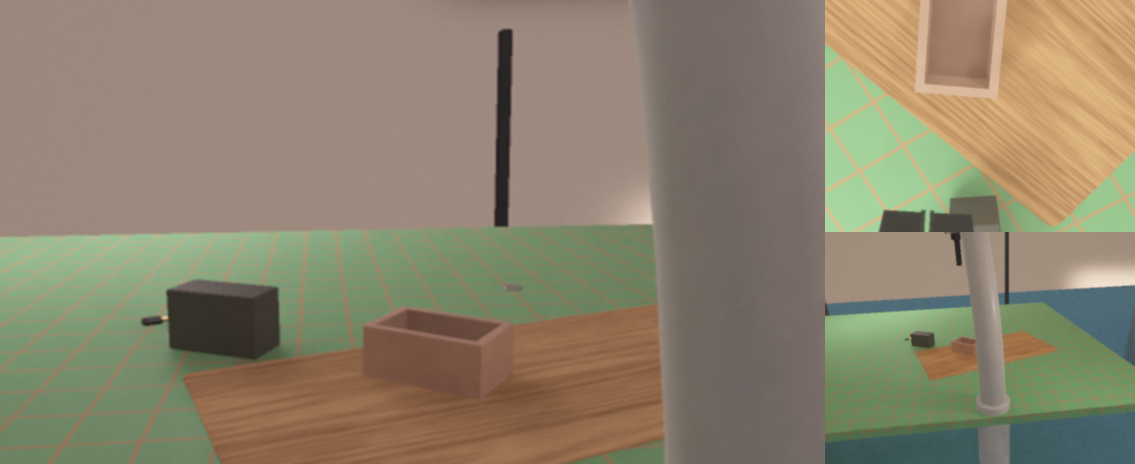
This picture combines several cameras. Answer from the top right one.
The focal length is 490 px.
**Question:** Lateral offset direction of the tray relative to the TCP: left or right?
**Answer:** Right, judging by the image.

**Question:** wrist camera vertical offset from the gripper's centerline to the tray
**Answer:** 8 millimetres up relative to the gripper axis.

**Question:** How much further along its pointing direction must the tool tip go to reach the level of the tray?
**Answer:** Around 321 millimetres to go.

